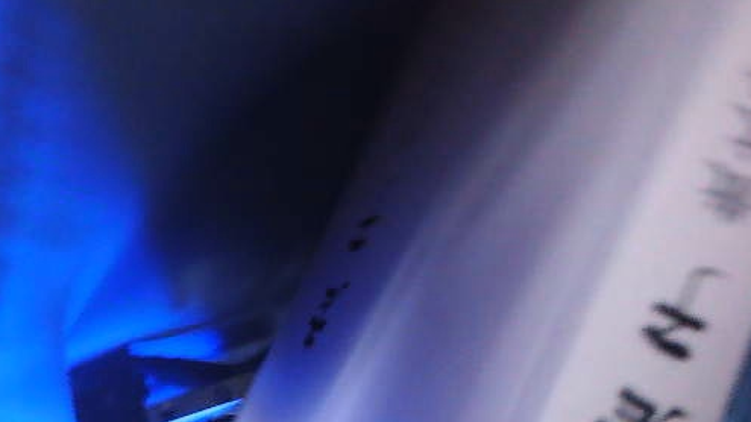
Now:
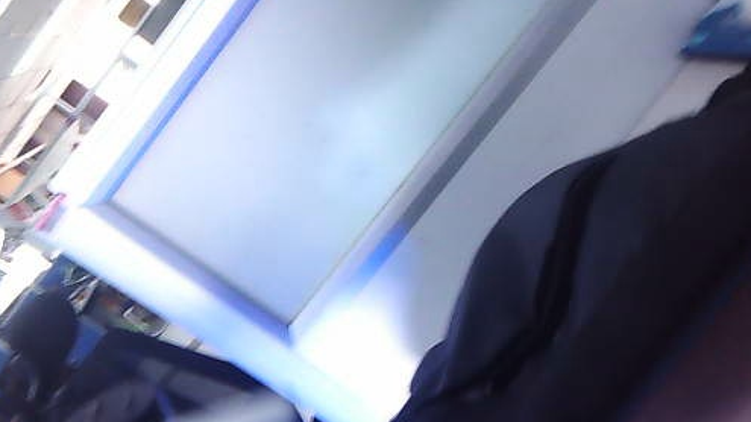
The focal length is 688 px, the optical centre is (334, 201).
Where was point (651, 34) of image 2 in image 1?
out of view
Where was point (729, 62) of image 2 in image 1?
out of view
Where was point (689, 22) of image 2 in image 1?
out of view
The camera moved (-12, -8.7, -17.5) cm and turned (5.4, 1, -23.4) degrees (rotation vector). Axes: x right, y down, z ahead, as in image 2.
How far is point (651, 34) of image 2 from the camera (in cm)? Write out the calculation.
Match in image 1: out of view, so can't triangulate
Depth by eye ≈ 72.6 cm
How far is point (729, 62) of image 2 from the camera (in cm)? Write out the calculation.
Match in image 1: out of view, so can't triangulate
Depth by eye ≈ 65.8 cm
